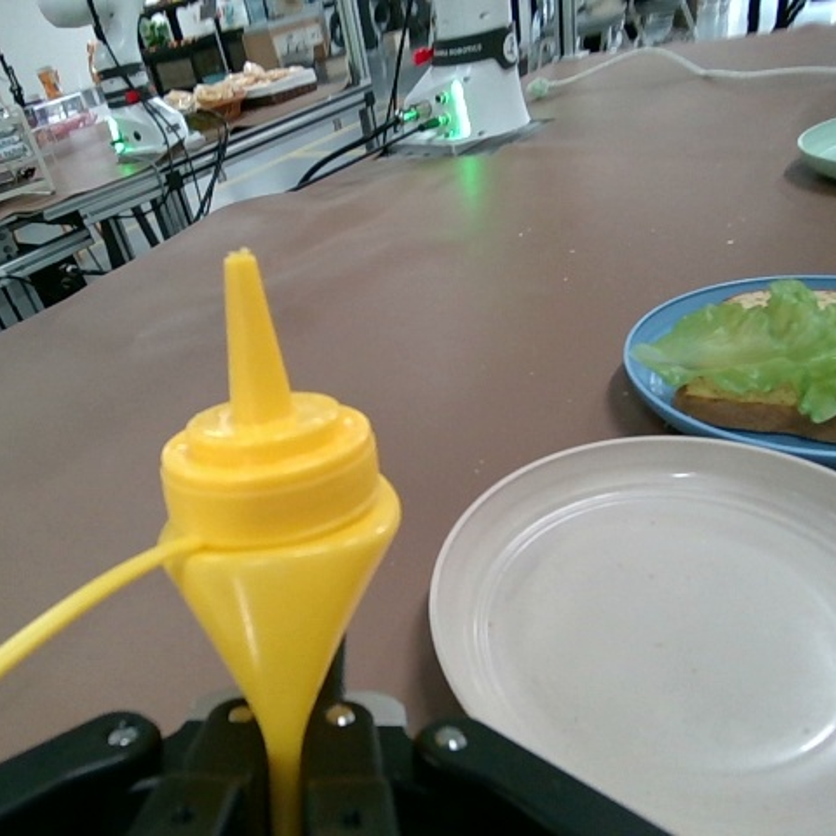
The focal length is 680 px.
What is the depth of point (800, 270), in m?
0.51
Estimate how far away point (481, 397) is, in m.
0.45
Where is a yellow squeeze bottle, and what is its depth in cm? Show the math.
Position in the image: (272, 479)
Opposite edges: (170, 514), (369, 577)
Size in pixels = √((369 - 170)² + (577 - 514)²) = 209 px
Real size ≈ 3.5 cm
Distance = focal length × real size / size in pixels = 680 × 3.5 / 209 = 11.4 cm
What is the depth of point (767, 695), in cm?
24.2
